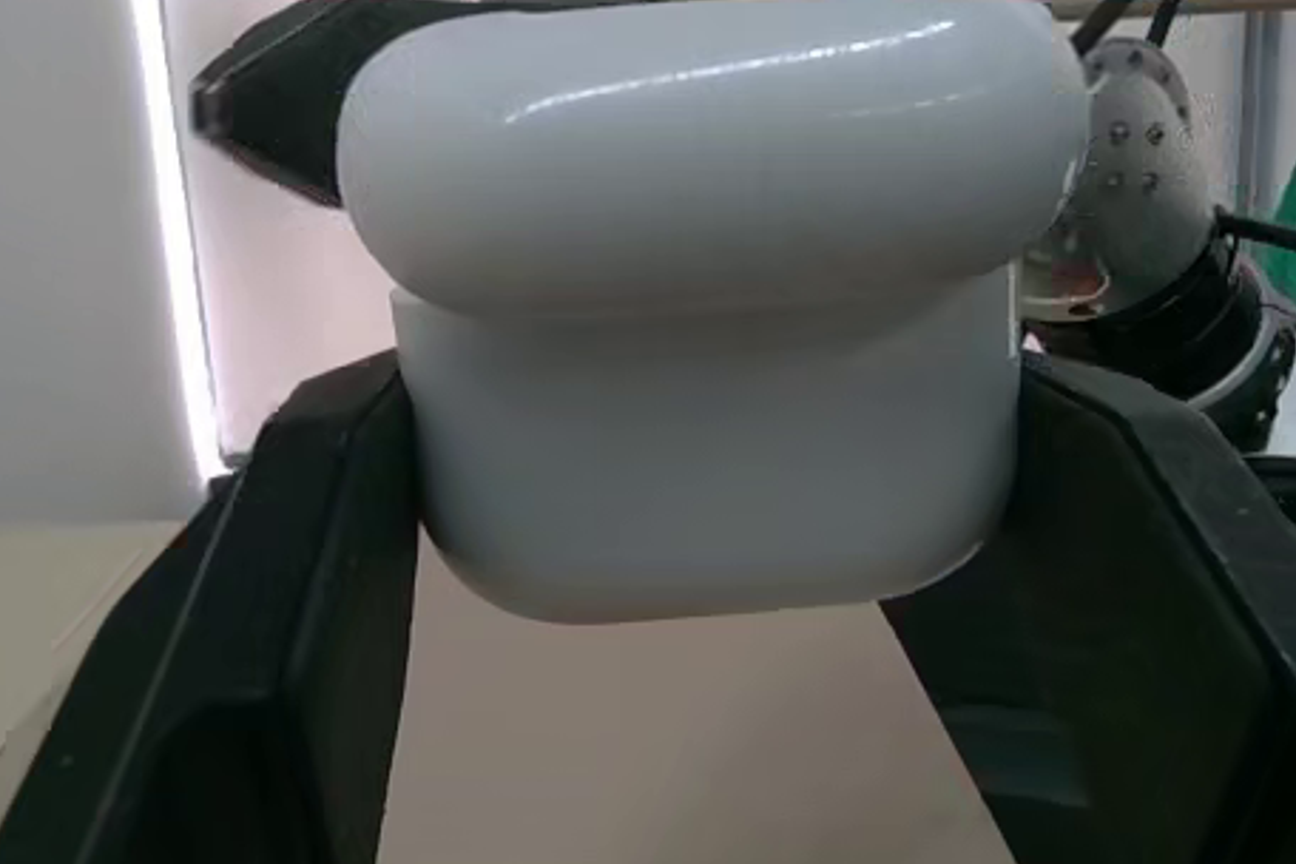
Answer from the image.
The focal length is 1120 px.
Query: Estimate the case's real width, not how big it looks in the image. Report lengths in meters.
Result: 0.049 m
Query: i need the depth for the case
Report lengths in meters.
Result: 0.087 m
